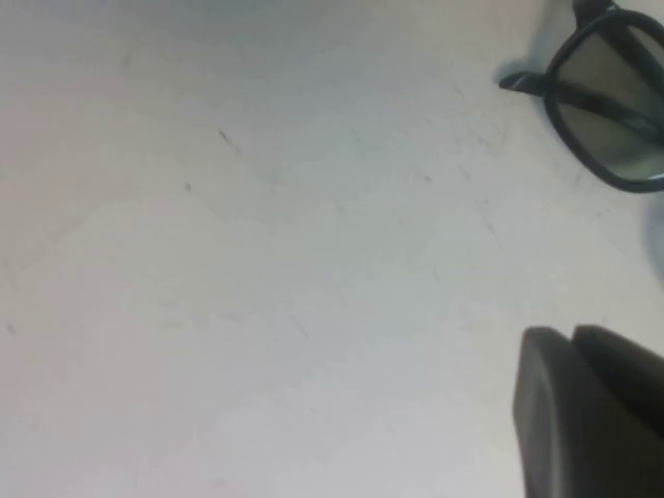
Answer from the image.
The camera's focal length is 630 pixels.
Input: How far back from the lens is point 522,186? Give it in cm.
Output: 24.5 centimetres
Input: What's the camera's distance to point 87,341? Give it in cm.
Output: 25.7 centimetres
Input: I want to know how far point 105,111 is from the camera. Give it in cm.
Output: 24.7 centimetres
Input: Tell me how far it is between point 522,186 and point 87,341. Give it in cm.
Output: 18.4 centimetres
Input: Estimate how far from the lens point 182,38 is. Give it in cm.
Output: 24.1 centimetres
